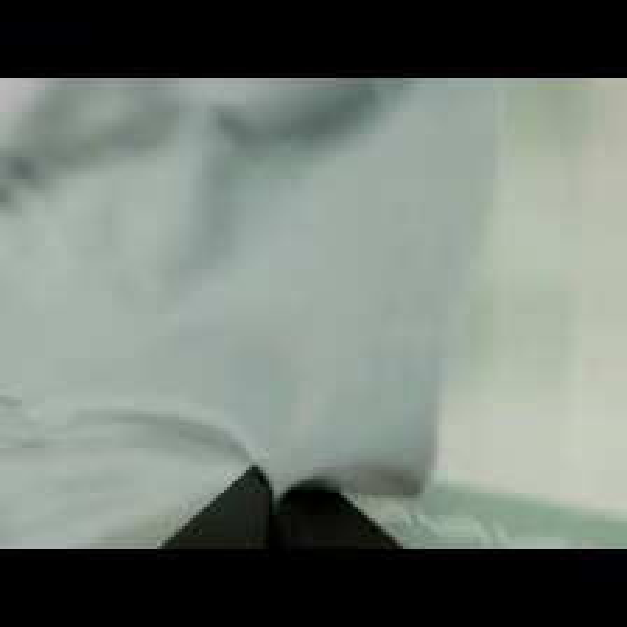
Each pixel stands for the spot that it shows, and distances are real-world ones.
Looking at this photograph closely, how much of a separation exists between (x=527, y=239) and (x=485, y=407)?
70 mm

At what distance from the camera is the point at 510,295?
9.59 inches

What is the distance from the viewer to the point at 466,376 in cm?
26.4

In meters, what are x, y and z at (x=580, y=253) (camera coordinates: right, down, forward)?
(0.107, -0.033, 0.224)

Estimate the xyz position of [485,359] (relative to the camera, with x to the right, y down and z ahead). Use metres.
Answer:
(0.085, 0.004, 0.256)

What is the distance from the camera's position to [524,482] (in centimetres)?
26.2

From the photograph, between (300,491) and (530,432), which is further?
(530,432)

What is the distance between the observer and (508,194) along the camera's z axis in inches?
9.30

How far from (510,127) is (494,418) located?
11.2 cm

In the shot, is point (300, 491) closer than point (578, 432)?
Yes

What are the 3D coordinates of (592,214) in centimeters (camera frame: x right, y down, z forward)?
(10.8, -4.6, 21.8)

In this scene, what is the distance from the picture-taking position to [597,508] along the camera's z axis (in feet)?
0.825

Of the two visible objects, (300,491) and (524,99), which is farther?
(524,99)

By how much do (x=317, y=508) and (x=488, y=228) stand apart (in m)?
0.144

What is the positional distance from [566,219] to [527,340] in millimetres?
47

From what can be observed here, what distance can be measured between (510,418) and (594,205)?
0.087 metres

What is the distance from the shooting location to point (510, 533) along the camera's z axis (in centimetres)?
27.0

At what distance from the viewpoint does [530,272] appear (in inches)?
9.28

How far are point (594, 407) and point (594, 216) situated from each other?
7.1cm

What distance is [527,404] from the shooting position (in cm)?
25.2

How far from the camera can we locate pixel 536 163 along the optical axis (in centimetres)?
22.7
